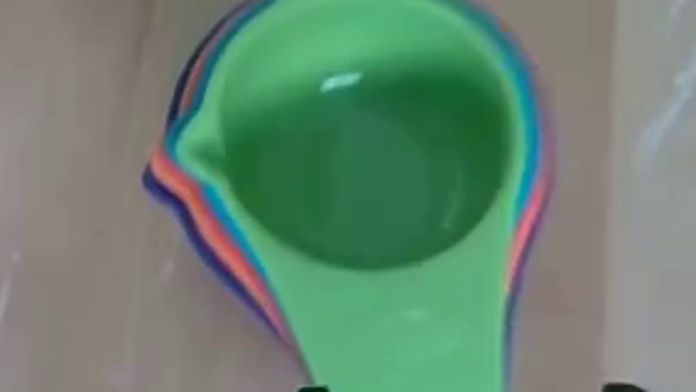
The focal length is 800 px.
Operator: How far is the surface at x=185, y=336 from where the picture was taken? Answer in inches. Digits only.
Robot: 8.2
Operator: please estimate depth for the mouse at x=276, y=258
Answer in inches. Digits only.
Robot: no mouse visible
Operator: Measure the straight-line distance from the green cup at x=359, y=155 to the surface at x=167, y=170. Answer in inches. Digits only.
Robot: 1.7
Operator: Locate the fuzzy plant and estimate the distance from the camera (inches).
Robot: can't see any fuzzy plant
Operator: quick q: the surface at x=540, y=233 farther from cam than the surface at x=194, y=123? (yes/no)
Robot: yes
